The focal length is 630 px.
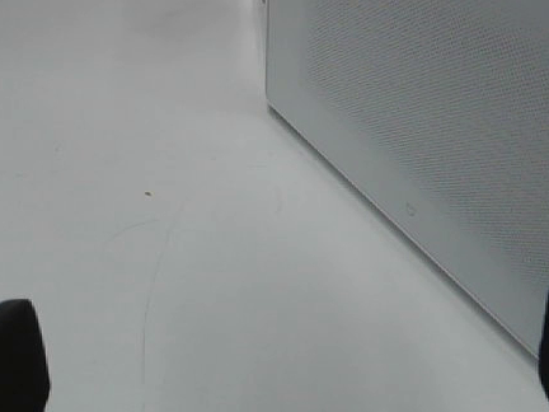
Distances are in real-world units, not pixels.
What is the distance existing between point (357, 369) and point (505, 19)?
0.726 ft

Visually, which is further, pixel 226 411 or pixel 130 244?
pixel 130 244

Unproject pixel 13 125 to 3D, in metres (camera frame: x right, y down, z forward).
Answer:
(-0.222, -0.069, 0.543)

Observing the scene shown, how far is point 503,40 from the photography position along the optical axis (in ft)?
1.00

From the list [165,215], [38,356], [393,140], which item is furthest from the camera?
[165,215]

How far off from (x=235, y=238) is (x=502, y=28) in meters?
0.24

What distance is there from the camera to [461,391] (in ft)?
1.26

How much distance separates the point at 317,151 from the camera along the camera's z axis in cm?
52.3

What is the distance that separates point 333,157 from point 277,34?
0.10m

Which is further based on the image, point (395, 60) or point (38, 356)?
point (395, 60)

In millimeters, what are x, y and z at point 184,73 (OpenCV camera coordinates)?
(-85, -126, 595)

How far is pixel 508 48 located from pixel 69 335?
31.1cm

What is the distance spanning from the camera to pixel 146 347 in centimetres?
40.3

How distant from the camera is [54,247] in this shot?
0.46 meters

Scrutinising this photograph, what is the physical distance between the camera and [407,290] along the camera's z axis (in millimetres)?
431

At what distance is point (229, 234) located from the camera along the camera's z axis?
0.46m

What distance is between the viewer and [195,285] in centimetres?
43.4

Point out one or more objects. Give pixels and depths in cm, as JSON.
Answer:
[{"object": "microwave door", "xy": [463, 107], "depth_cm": 34.8}]
